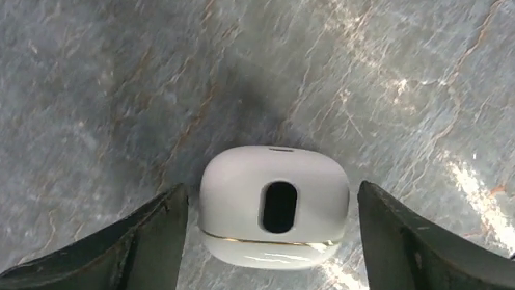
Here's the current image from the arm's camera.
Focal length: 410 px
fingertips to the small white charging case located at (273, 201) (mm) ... 12
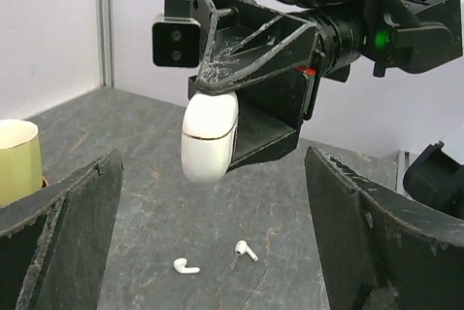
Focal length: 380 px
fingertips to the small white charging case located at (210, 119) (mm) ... 28
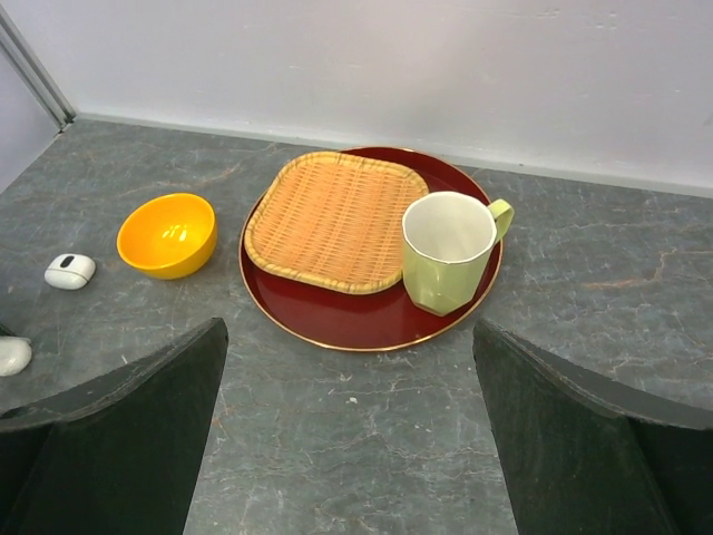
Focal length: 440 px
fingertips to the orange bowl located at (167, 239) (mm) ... 439
